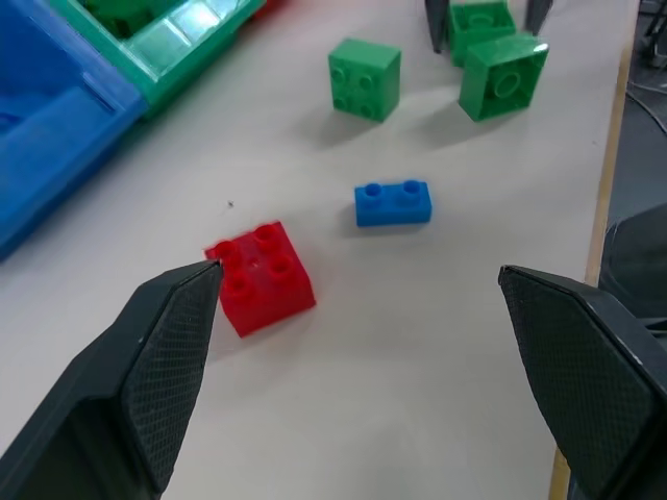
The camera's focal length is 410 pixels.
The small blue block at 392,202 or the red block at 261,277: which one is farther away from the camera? The small blue block is more distant.
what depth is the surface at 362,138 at The surface at 362,138 sits about 8.3 inches away.
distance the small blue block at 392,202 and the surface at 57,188 5.7 inches or so.
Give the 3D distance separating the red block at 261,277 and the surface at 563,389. 3.9 inches or so.
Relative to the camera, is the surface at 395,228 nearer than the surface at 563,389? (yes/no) No.
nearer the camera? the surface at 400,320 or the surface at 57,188 Going with the surface at 400,320.
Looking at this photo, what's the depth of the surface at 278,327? The camera is 5.9 inches from the surface at 278,327.
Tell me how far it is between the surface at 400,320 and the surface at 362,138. 4.2 inches or so.
